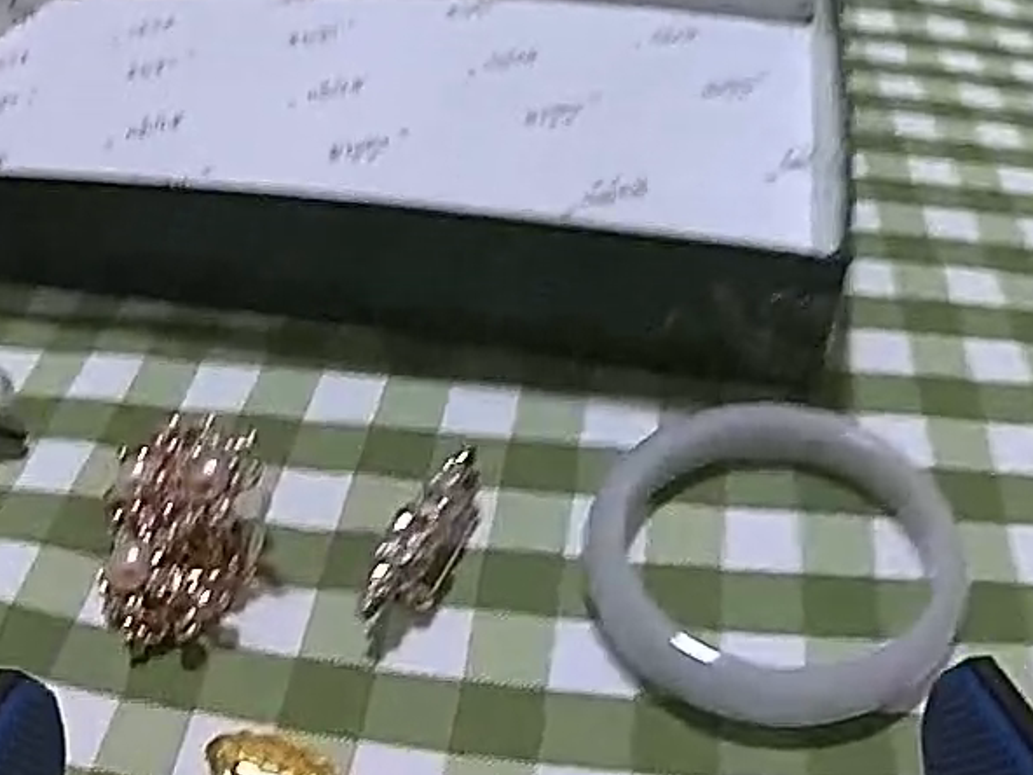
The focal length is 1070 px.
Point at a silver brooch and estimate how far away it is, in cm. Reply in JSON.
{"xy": [419, 547], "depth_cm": 18.0}
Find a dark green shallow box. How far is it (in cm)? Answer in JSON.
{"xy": [468, 130], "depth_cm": 30.5}
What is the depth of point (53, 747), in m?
0.105
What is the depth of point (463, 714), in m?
0.165
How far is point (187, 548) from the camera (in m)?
0.179
